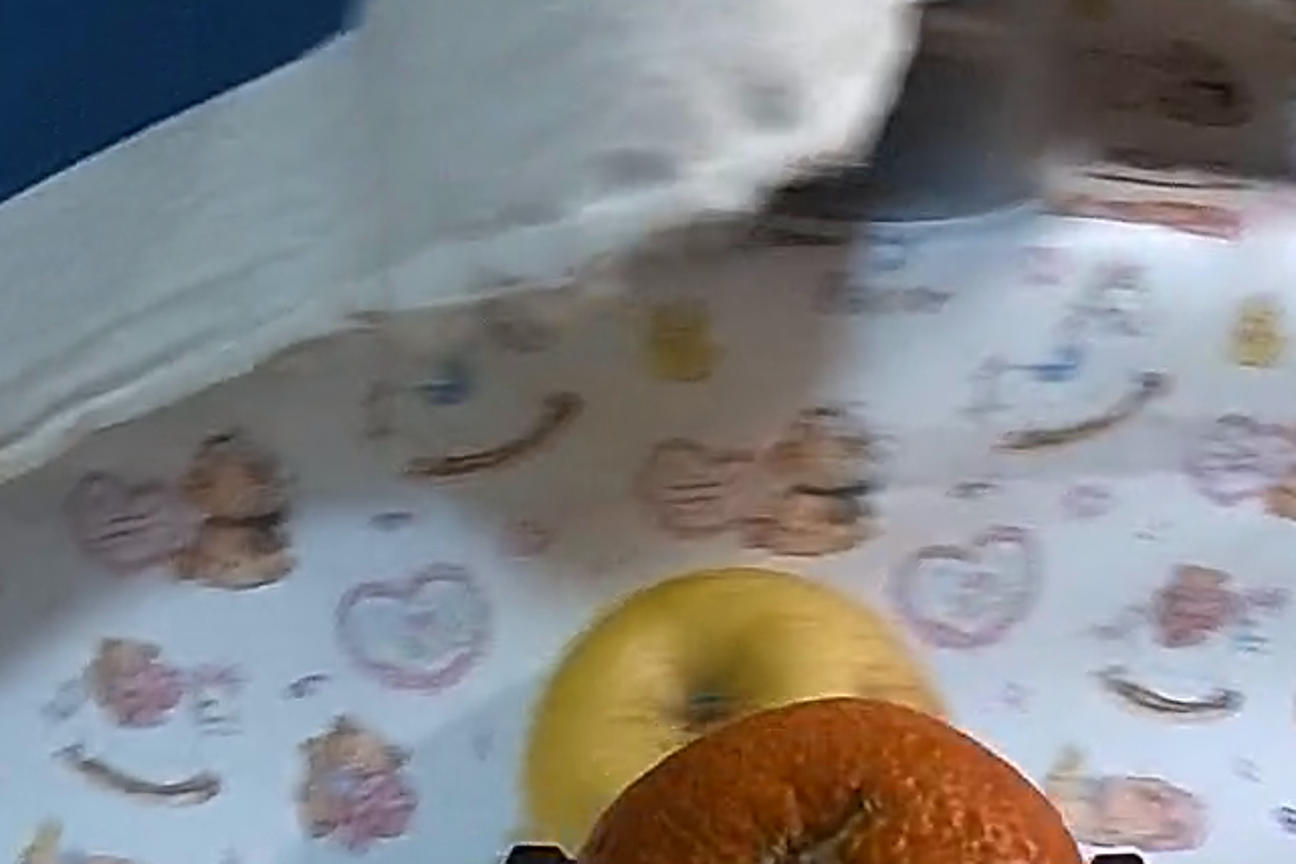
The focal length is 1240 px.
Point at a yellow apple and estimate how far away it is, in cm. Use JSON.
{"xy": [661, 677], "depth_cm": 23.9}
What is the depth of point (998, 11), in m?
0.252
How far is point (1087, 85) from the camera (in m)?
0.349
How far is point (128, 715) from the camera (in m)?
0.265
